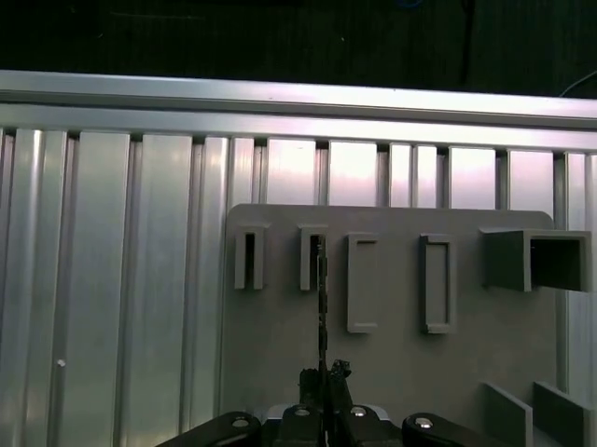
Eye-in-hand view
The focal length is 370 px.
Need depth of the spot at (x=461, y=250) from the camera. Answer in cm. around 23.1 centimeters
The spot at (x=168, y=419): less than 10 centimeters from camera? no
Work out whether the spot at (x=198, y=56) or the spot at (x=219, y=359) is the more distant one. the spot at (x=198, y=56)
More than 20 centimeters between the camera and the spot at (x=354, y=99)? yes
